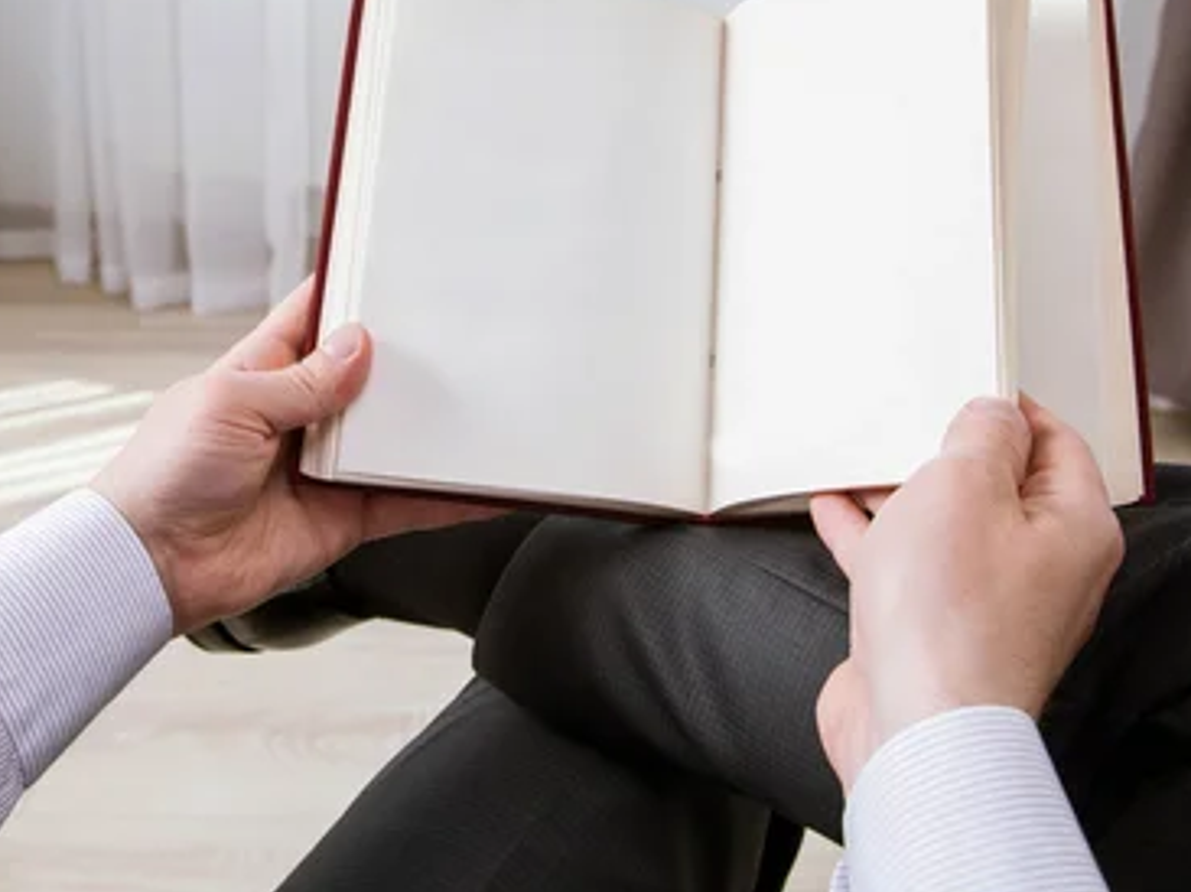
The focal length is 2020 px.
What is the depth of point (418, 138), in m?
0.721
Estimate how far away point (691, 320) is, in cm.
72.0
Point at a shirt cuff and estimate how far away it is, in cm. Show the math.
Location: (53, 620)
Endpoints: (24, 782), (95, 493)
Size in pixels = √((95 − 24)² + (782 − 493)²) = 298 px
True size ≈ 9.7 cm
Distance = focal length × true size / size in pixels = 2020 × 9.7 / 298 = 65.8 cm
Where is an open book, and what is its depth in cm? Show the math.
Location: (727, 226)
Endpoints: (323, 271), (1124, 180)
Size in pixels = √((1124 − 323)² + (271 − 180)²) = 806 px
True size ≈ 27.9 cm
Distance = focal length × true size / size in pixels = 2020 × 27.9 / 806 = 69.9 cm
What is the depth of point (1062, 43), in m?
0.695
